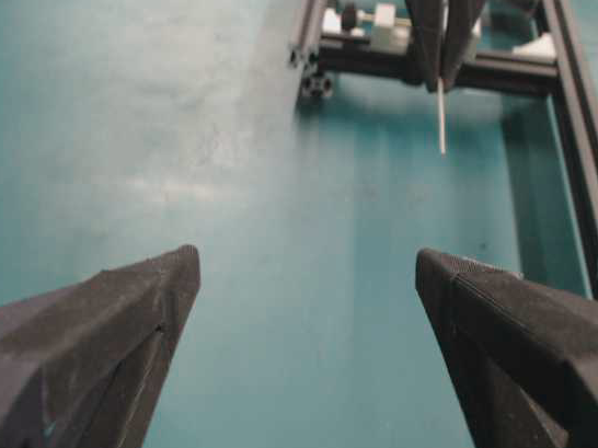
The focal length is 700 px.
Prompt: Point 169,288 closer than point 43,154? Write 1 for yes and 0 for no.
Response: 1

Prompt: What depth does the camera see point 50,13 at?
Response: Around 52.2cm.

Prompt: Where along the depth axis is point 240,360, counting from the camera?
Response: Around 32.4cm.

